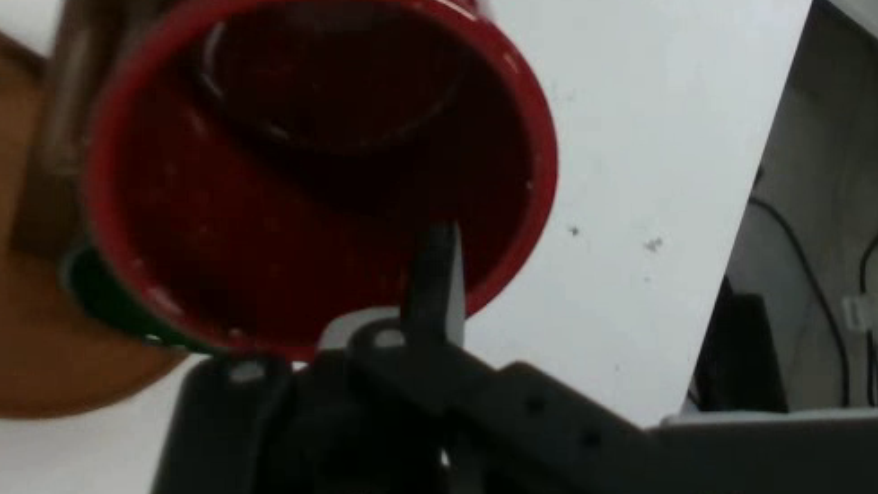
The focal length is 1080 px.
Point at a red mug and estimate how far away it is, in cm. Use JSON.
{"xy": [325, 99], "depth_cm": 30.7}
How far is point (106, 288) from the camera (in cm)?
35.3
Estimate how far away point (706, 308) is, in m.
0.556
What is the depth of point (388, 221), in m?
0.290
